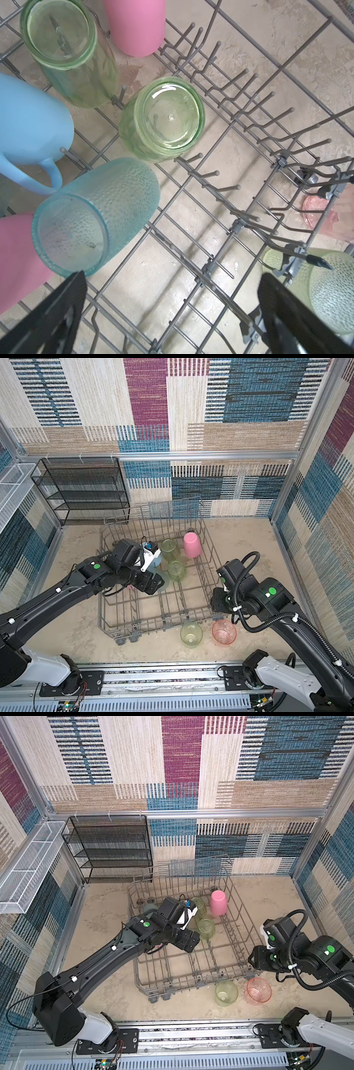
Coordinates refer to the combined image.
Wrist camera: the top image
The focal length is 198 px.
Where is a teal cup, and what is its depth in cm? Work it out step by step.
Position in the image: (98, 213)
Edge pixels: (70, 182), (124, 247)
Size in pixels = √((124 − 70)² + (247 − 182)²) = 85 px
True size ≈ 5.9 cm
Depth = focal length × true size / size in pixels = 198 × 5.9 / 85 = 13.7 cm
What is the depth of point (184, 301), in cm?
25.4
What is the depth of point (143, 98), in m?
0.165
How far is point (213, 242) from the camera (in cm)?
29.6
